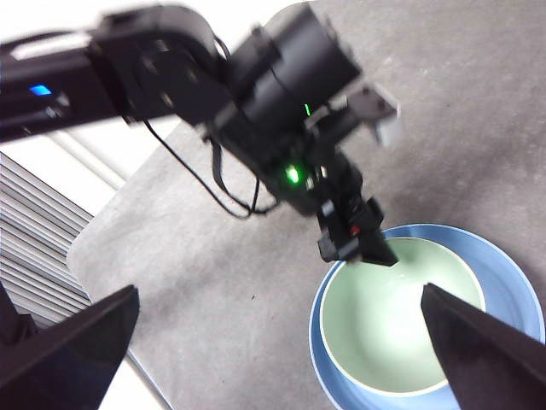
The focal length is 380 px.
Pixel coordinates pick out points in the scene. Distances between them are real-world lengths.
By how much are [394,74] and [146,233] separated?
48.5 cm

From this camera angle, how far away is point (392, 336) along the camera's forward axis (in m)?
0.364

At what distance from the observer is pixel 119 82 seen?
232 millimetres

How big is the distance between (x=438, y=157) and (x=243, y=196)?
0.938ft

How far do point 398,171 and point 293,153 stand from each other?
0.246m

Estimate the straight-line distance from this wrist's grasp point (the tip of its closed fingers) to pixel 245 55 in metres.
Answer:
0.164

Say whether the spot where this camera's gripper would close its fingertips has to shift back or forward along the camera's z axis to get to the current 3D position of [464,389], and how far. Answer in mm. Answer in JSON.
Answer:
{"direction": "back", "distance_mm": 24}

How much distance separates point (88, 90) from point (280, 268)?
0.313 m

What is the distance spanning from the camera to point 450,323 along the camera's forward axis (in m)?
0.103

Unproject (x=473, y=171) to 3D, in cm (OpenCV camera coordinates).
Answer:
(21.2, -3.6, 42.5)

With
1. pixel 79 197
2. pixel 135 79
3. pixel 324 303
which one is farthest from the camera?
pixel 79 197

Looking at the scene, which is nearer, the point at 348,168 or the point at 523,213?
the point at 348,168

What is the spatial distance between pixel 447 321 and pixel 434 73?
0.520 metres

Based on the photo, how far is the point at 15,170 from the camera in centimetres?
116.2

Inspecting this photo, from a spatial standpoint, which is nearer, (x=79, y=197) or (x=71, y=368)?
(x=71, y=368)

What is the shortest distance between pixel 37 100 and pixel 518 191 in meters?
0.418

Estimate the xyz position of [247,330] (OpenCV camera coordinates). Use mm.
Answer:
(-37, 149, 450)

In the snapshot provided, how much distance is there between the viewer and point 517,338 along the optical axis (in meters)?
0.085

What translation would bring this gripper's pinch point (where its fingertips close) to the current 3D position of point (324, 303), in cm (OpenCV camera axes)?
(4.1, 6.3, 23.4)

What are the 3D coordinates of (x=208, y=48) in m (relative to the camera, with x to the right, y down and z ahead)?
(-0.042, -0.091, 0.226)

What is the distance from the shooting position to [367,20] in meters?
0.719

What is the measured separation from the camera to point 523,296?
0.316 meters

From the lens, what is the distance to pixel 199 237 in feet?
1.951

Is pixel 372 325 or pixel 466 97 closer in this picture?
pixel 372 325

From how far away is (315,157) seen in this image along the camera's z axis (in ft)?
0.901

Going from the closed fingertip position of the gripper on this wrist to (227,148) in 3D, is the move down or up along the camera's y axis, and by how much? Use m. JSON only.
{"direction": "up", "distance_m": 0.068}

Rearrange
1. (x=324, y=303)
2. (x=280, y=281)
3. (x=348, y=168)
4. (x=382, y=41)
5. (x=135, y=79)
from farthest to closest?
(x=382, y=41)
(x=280, y=281)
(x=324, y=303)
(x=348, y=168)
(x=135, y=79)
